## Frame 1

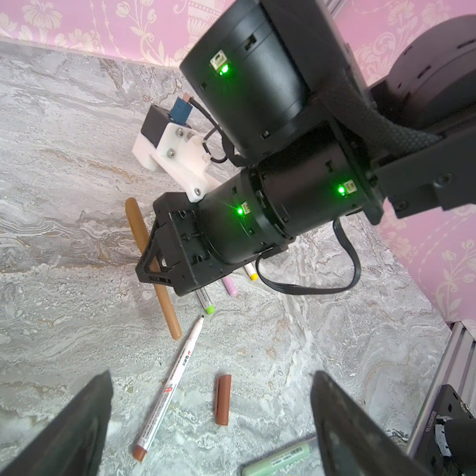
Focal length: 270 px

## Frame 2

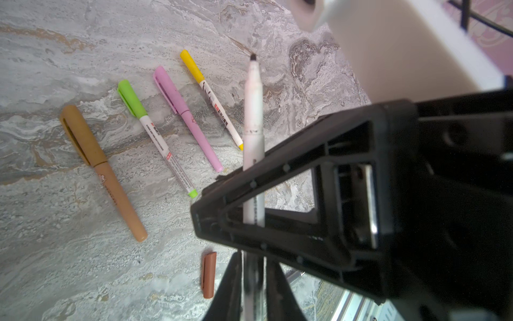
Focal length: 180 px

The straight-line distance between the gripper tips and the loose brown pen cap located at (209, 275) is 5.3 inches.
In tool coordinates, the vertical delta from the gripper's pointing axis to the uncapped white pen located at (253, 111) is 2.7 inches up.
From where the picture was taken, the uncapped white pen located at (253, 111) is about 3.1 inches away.
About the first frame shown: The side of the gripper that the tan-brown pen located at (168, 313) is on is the left.
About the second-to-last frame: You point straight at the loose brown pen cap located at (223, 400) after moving 0.5 inches to the right and 6.7 inches down.
